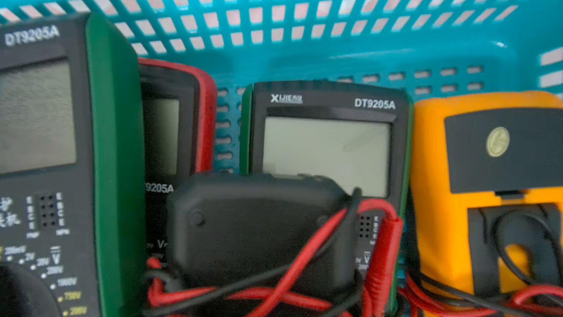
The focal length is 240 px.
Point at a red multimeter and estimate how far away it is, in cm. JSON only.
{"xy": [178, 89], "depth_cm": 11.8}
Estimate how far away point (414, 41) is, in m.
0.145
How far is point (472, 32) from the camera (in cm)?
14.0
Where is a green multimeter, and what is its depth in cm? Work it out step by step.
Location: (317, 128)
Opposite edges: (241, 130), (410, 154)
Apparent span = √((410 - 241)² + (154 - 130)²) = 171 px
Real span ≈ 8.7 cm
Distance = focal length · real span / apparent span = 240 · 8.7 / 171 = 12.2 cm
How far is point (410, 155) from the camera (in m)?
0.123
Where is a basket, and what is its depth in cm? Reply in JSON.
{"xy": [437, 32], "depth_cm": 14.0}
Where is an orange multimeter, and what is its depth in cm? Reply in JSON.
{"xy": [492, 167], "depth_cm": 11.4}
